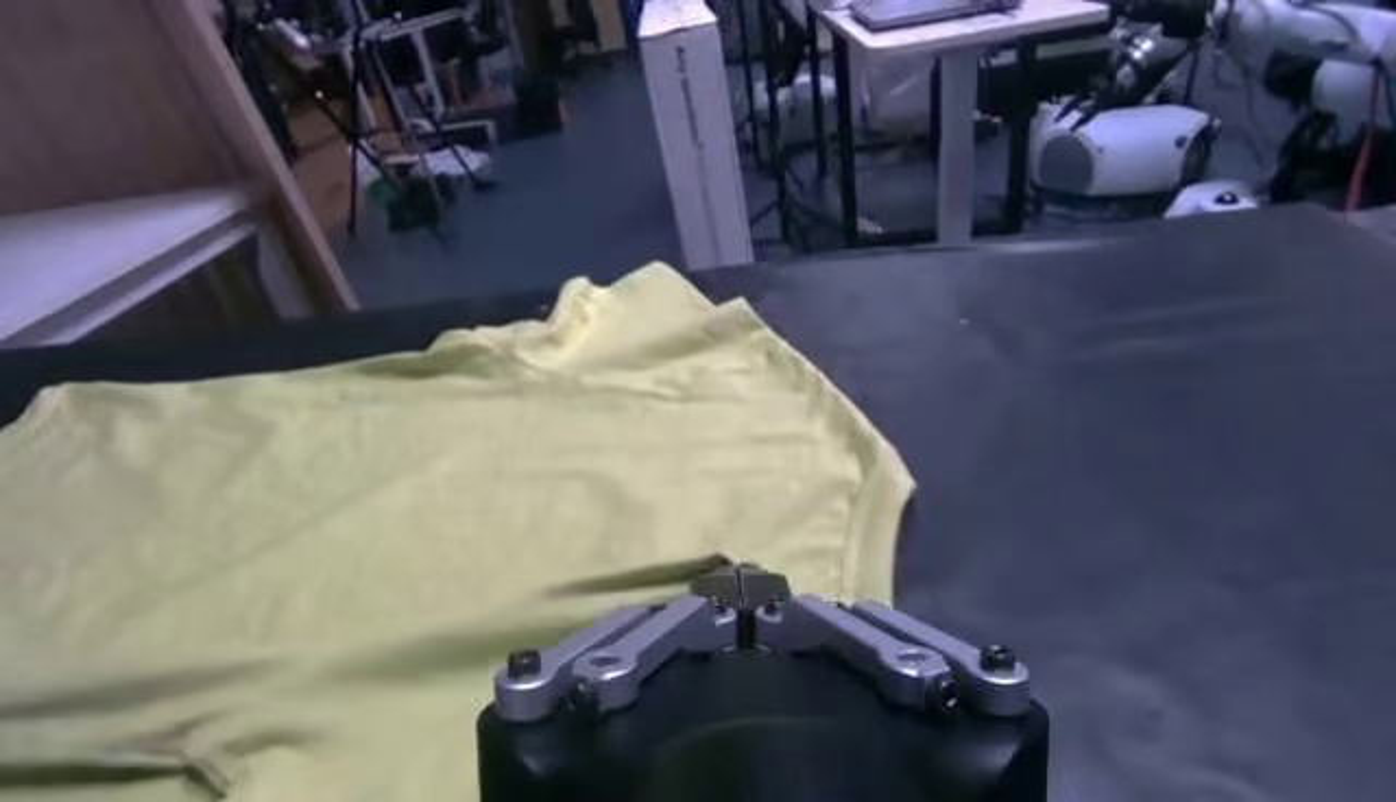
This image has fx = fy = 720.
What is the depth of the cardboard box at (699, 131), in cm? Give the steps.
True size: about 10.8 cm
Edge pixels: (660, 138), (731, 126)
Size in pixels = sqrt((731 - 660)^2 + (138 - 126)^2) = 72 px
Distance from the camera = focal length * true size / size in pixels = 720 * 10.8 / 72 = 108.0 cm
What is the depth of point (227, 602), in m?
0.324
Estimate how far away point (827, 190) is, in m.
2.968
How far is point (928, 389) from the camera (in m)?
0.368
